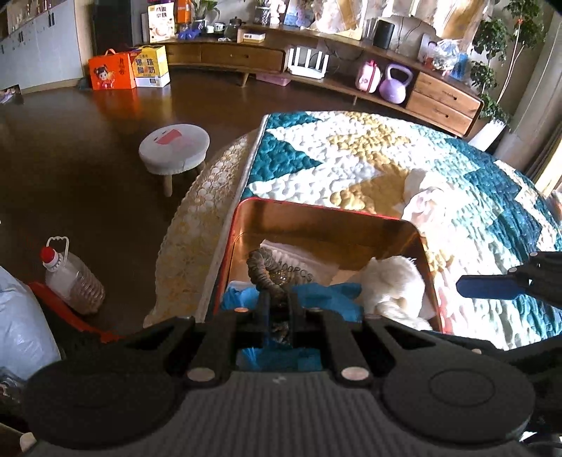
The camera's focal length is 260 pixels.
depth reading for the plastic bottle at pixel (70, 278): 0.540 meters.
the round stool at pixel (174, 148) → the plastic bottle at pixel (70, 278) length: 0.576 meters.
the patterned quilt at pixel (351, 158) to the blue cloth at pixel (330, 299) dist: 0.285 meters.
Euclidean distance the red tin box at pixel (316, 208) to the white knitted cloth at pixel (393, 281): 0.100 meters.
